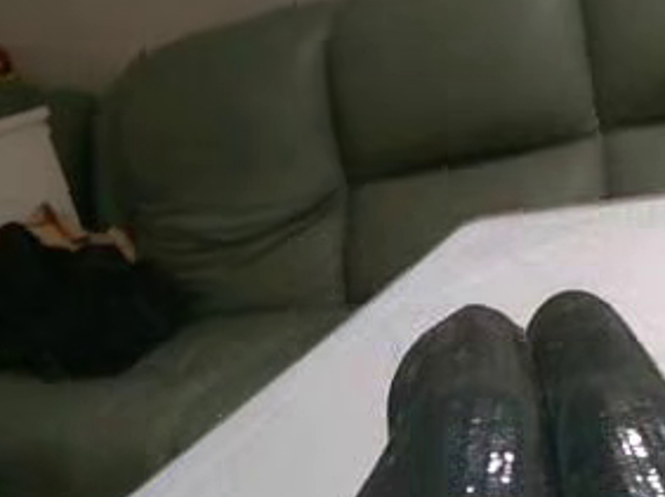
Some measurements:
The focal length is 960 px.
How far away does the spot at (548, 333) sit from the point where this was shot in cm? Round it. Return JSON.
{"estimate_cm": 9}
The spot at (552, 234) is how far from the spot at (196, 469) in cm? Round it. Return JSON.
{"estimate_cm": 38}
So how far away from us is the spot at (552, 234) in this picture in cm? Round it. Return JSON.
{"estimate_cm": 75}
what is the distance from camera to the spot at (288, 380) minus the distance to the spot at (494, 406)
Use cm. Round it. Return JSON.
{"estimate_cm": 50}
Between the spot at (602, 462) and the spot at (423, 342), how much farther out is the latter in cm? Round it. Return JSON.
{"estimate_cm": 3}
